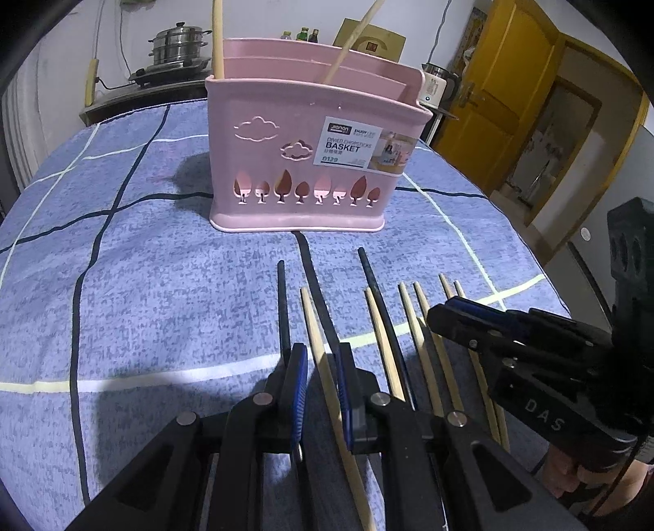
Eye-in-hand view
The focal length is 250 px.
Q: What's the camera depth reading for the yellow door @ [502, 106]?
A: The yellow door @ [502, 106] lies at roughly 97.3 cm from the camera.
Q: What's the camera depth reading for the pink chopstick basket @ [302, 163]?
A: The pink chopstick basket @ [302, 163] lies at roughly 14.7 cm from the camera.
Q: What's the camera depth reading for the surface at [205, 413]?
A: The surface at [205, 413] lies at roughly 10.1 cm from the camera.
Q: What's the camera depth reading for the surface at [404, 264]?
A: The surface at [404, 264] lies at roughly 18.9 cm from the camera.
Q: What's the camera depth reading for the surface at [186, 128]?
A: The surface at [186, 128] lies at roughly 27.3 cm from the camera.
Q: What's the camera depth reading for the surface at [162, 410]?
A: The surface at [162, 410] lies at roughly 9.5 cm from the camera.
